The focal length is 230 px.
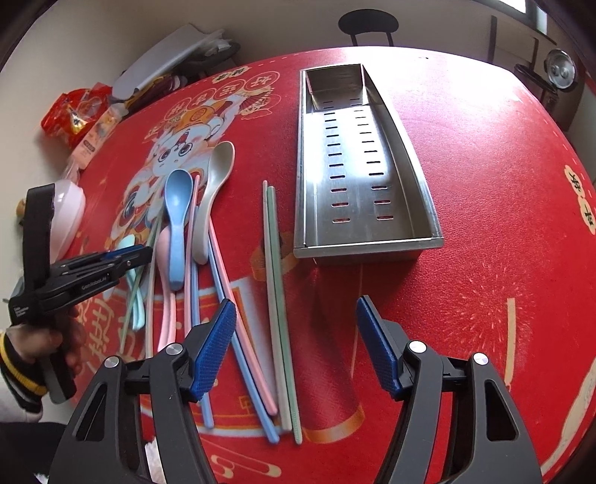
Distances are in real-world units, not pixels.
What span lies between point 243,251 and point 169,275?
0.253ft

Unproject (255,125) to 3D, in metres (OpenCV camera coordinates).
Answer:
(-0.052, -0.167, 0.281)

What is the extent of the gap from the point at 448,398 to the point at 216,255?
228 millimetres

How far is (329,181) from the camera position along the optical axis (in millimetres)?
208

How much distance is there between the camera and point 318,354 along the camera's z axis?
0.15 metres

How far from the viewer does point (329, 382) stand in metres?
0.14

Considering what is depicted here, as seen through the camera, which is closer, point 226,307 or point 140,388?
point 140,388

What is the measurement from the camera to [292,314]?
17.0 centimetres

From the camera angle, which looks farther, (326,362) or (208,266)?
(208,266)

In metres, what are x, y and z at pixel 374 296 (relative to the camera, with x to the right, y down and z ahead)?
(0.059, 0.036, 0.159)

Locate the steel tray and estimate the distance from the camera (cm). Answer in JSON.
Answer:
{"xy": [421, 178], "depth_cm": 14.1}

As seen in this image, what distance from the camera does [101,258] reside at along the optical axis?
0.638 ft

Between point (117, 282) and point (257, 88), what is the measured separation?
1.234 ft

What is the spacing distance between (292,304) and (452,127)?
270mm

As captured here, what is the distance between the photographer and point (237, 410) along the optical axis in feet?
0.48

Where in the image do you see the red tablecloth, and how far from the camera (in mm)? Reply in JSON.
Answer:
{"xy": [484, 185], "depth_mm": 163}

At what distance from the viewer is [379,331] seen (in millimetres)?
85

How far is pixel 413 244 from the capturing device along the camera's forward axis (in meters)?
0.13

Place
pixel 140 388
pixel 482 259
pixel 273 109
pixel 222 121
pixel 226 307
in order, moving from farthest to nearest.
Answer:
pixel 222 121 → pixel 273 109 → pixel 482 259 → pixel 226 307 → pixel 140 388
